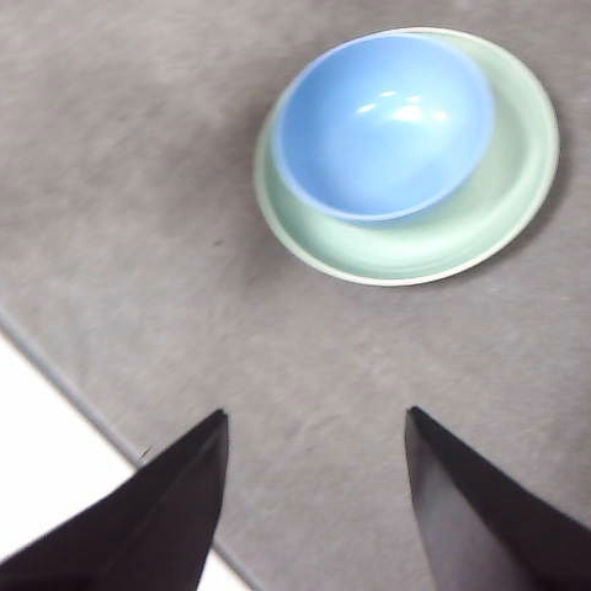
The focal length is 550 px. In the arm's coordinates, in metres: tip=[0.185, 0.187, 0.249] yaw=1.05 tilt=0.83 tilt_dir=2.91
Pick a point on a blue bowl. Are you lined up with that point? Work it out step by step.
Blue bowl: pixel (382, 128)
Going straight down, the gripper lands at: (428, 497)
Offset right in the image ≈ -0.012 m
Offset up in the image ≈ 0.252 m
Image right, in the arm's axes = (cos(yaw), sin(yaw)) = (cos(1.05), sin(1.05)) = (0.498, 0.867)
Image up, in the arm's axes = (-sin(yaw), cos(yaw)) = (-0.867, 0.498)
Move = offset right * image right + offset up * image up = -0.012 * (0.498, 0.867) + 0.252 * (-0.867, 0.498) = (-0.224, 0.115) m
New position = tip + move = (0.185, 0.187) + (-0.224, 0.115) = (-0.039, 0.302) m
Length of the move = sqrt((-0.224)^2 + 0.115^2) = 0.252 m
Lined up (within 0.02 m)? 0.252 >= 0.02, so no
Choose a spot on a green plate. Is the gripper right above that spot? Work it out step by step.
Green plate: pixel (429, 246)
Going straight down, the gripper lands at: (428, 497)
Offset right in the image ≈ 0.014 m
Offset up in the image ≈ 0.154 m
Image right, in the arm's axes = (cos(yaw), sin(yaw)) = (cos(1.05), sin(1.05)) = (0.498, 0.867)
Image up, in the arm's axes = (-sin(yaw), cos(yaw)) = (-0.867, 0.498)
Move = offset right * image right + offset up * image up = 0.014 * (0.498, 0.867) + 0.154 * (-0.867, 0.498) = (-0.127, 0.089) m
New position = tip + move = (0.185, 0.187) + (-0.127, 0.089) = (0.058, 0.276) m
Length of the move = sqrt((-0.127)^2 + 0.089^2) = 0.155 m
Lined up (within 0.02 m)? 0.155 >= 0.02, so no
